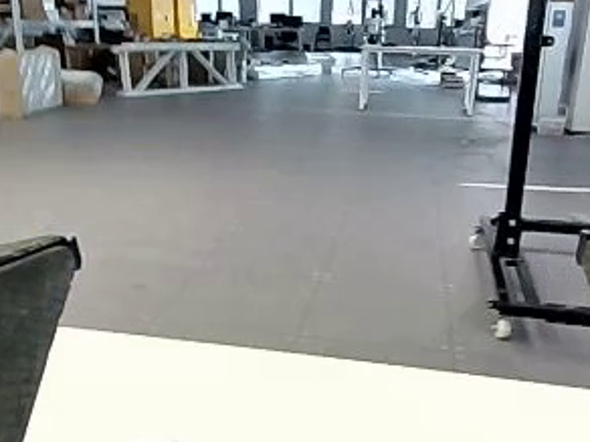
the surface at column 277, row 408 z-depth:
376mm
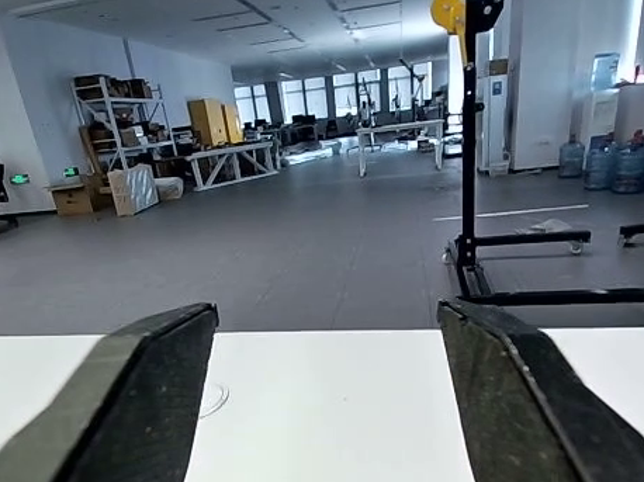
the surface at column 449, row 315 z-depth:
92mm
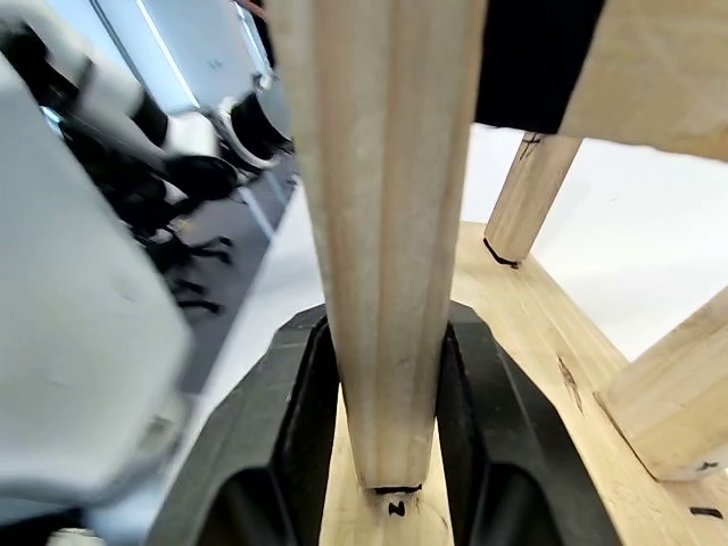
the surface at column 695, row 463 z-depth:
121mm
